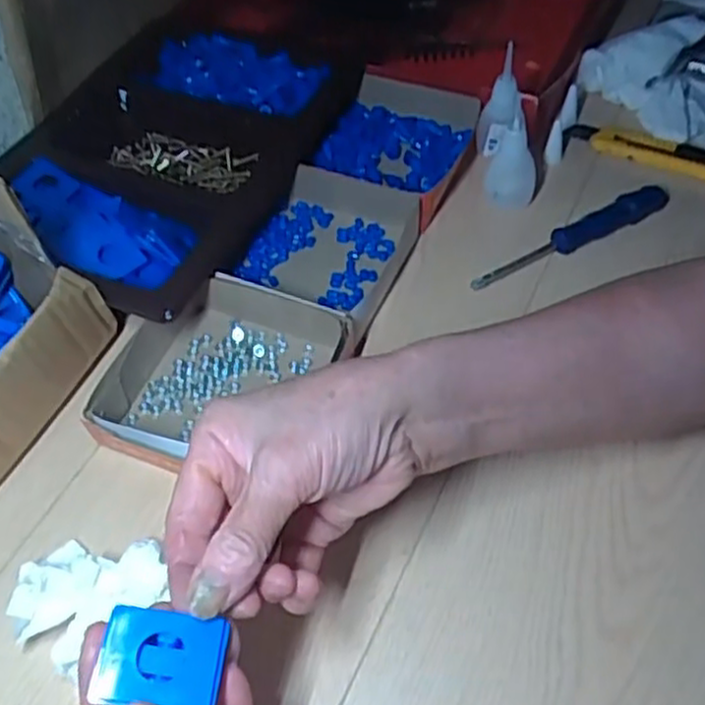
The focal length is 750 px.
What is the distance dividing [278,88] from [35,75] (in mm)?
177

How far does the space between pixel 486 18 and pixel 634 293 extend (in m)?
0.454

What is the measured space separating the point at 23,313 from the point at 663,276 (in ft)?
1.260

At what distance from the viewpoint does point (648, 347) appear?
0.359 m

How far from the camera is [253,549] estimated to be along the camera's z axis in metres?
0.293

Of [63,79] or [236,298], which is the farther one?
[63,79]

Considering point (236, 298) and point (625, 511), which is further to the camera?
point (236, 298)

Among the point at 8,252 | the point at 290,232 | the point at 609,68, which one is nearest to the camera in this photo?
the point at 8,252

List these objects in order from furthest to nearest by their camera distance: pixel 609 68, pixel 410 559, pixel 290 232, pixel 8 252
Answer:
1. pixel 609 68
2. pixel 290 232
3. pixel 8 252
4. pixel 410 559

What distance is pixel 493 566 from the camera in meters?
0.393

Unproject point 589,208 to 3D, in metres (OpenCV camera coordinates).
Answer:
(0.178, -0.108, 0.565)

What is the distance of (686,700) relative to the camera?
349mm

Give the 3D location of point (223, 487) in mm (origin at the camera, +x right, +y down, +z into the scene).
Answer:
(-56, 58, 327)

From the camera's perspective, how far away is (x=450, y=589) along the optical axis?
386 millimetres

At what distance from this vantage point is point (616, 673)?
358 mm

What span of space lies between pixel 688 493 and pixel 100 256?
1.254 ft

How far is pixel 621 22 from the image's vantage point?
2.534 feet

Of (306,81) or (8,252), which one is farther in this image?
(306,81)

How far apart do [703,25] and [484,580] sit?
1.589ft

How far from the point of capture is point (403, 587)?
1.268 feet

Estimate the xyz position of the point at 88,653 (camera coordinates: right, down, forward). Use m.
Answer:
(-0.099, 0.113, 0.284)

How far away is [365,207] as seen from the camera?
1.746 ft

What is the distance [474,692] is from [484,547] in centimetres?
7.3
